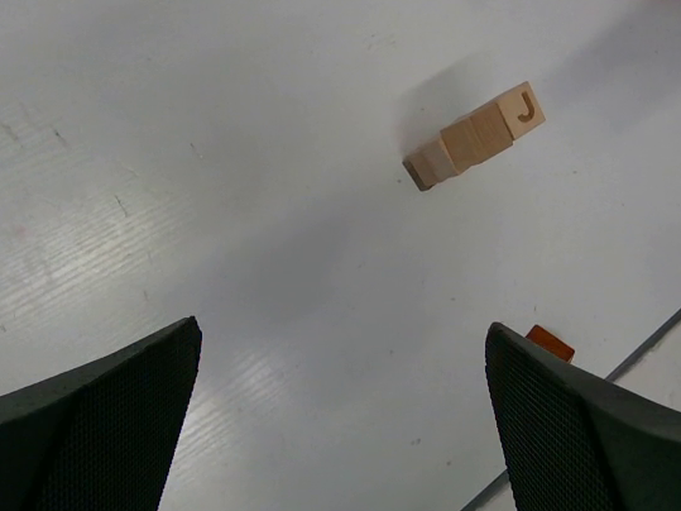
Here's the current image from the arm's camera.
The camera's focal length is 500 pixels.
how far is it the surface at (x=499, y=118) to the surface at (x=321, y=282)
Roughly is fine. About 0.18m.
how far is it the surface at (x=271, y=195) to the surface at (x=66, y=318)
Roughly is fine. About 0.17m.
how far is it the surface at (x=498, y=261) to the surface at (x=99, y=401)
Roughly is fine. About 0.40m.
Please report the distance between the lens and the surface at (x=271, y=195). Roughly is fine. About 0.38m.
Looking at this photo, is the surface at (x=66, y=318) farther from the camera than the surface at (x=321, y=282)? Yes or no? No.
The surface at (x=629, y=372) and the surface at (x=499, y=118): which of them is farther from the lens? The surface at (x=629, y=372).
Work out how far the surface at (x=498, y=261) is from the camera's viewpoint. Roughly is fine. About 0.44m.
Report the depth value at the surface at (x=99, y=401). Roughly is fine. About 0.09m.
